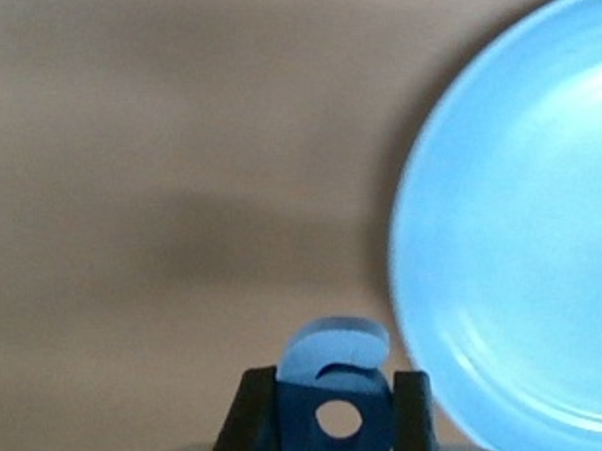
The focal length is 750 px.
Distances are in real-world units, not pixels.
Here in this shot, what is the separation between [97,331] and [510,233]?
0.16 metres

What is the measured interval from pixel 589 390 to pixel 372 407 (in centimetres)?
16.4

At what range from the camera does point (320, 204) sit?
0.919ft

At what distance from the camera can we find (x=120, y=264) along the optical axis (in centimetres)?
29.7

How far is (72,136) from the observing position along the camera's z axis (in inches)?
11.12

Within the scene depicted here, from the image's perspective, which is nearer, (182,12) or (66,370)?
(182,12)

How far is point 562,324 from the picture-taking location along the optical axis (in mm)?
279

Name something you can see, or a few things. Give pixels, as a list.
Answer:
- small blue letter [337, 399]

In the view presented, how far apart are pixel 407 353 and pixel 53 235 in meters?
0.14

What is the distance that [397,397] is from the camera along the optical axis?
0.15 m

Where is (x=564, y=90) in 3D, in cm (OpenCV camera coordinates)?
(9.2, -4.7, 25.1)

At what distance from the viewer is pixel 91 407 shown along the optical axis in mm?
319

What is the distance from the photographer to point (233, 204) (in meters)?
0.28

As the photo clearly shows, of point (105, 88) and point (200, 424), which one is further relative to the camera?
point (200, 424)

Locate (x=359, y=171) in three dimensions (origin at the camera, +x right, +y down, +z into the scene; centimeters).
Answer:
(2.2, -2.0, 27.4)

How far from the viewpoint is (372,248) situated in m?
0.28

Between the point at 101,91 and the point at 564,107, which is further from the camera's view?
the point at 101,91

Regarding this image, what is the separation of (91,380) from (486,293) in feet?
0.52
